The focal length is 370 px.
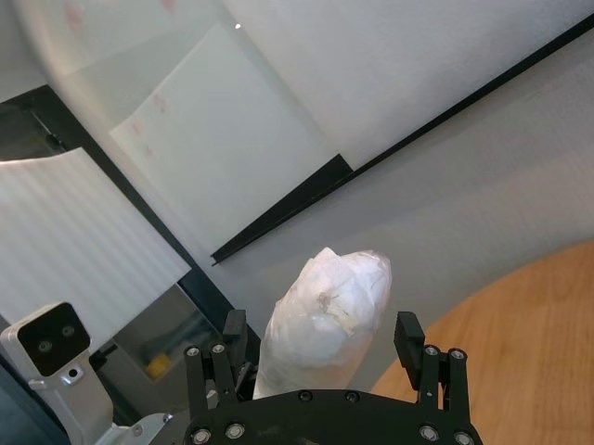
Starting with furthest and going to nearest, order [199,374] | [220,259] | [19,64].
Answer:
[19,64] → [220,259] → [199,374]

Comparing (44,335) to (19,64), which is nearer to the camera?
(44,335)

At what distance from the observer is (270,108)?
0.802 m

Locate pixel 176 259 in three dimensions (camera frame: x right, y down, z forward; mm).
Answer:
(-735, 211, 2239)

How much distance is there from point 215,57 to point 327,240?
52.5 centimetres

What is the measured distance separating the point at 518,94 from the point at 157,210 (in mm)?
2060

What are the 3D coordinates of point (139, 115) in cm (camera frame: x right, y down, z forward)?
(-60.4, -42.0, 139.8)

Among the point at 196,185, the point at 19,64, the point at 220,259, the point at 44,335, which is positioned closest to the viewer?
the point at 44,335

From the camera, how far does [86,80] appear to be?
5.218ft

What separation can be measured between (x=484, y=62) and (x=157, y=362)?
95.12 inches

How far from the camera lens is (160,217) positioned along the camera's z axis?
7.353 feet

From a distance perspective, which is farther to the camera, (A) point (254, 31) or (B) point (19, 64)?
(B) point (19, 64)

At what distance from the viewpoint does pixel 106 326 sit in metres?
1.845

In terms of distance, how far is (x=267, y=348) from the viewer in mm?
159

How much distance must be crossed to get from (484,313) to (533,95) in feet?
0.941

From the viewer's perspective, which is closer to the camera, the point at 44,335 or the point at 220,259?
the point at 44,335

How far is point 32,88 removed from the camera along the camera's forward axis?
2.129 metres

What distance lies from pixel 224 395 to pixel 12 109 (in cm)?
276.7

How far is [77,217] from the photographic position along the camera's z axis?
1.993 metres

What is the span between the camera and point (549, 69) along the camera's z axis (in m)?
0.404

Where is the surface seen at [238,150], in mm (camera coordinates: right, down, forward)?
(-161, -206, 1020)

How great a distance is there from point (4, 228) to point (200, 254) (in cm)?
94.1

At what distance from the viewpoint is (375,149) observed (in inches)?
24.84
